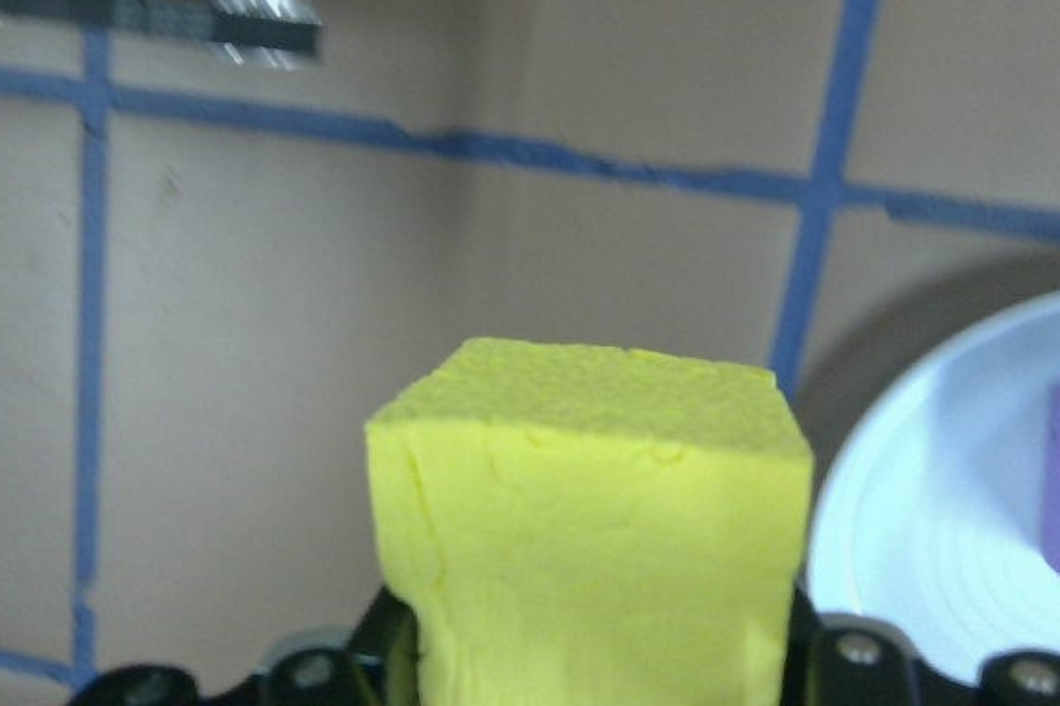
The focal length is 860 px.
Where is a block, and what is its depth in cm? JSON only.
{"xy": [586, 529], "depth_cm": 11.2}
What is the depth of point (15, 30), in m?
0.294
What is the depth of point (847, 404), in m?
0.281
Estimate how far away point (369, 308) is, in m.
0.296
